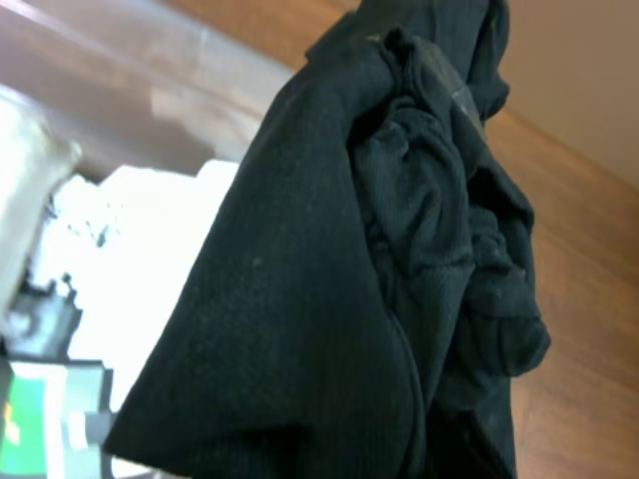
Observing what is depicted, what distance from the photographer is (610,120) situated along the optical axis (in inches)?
17.09

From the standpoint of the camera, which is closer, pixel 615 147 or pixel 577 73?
pixel 577 73

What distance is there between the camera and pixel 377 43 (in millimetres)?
92

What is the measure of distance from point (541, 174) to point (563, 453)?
291 mm

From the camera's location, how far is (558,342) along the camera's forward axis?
1.391ft

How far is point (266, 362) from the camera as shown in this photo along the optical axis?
0.062 m

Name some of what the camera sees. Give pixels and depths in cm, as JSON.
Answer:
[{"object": "black garment", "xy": [357, 268], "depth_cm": 7.2}]

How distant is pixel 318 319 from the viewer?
0.067 meters

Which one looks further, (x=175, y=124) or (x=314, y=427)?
(x=175, y=124)

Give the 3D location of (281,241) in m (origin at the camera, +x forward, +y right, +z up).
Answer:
(0.067, -0.006, 0.000)

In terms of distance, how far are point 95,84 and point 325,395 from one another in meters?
0.305

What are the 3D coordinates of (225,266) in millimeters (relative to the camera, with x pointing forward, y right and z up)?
(65, -14, -4)

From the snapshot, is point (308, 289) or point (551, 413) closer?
point (308, 289)

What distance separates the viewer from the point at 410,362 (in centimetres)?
7.1

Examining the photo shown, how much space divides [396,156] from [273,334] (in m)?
0.041

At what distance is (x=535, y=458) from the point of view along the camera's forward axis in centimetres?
38.2

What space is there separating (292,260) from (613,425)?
1.674ft

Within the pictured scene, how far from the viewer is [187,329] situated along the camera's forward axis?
62 mm
